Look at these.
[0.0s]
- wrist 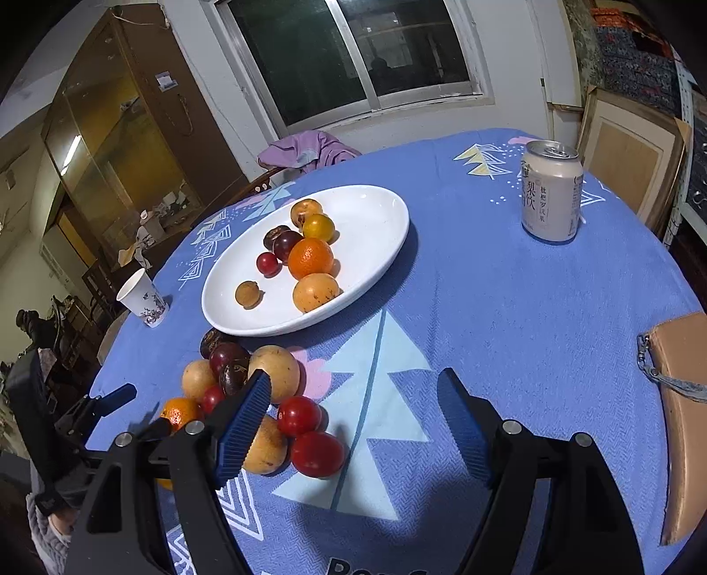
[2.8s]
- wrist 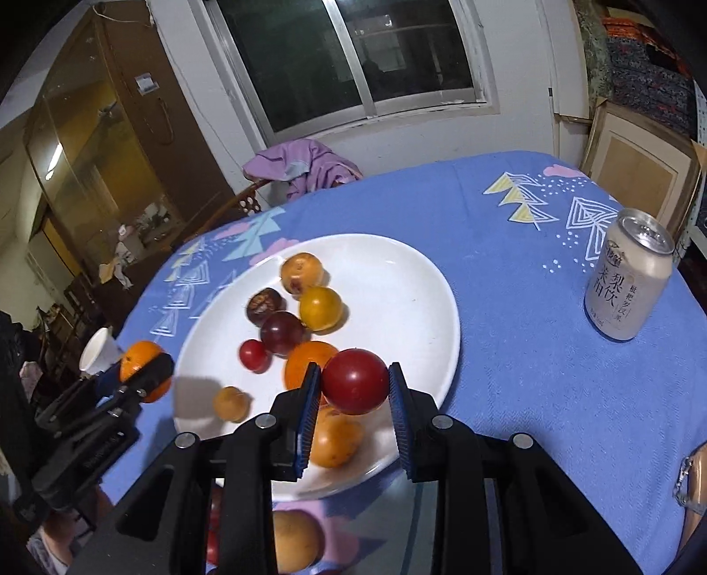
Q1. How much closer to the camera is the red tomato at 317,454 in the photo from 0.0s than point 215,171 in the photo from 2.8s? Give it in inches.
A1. 39.6 in

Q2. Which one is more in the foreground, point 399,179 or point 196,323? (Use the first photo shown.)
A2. point 196,323

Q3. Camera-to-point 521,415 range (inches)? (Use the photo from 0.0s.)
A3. 5.3 in

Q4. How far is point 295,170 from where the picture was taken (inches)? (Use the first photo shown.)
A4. 50.4 in

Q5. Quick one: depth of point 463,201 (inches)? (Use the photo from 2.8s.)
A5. 12.7 in

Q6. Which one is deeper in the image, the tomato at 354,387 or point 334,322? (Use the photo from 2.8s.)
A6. point 334,322

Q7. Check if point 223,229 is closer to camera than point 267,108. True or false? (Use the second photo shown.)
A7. true

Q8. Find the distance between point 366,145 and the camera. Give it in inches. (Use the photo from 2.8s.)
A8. 42.8 in

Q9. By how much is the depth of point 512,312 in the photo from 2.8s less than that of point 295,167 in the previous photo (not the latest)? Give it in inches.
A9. 33.0 in

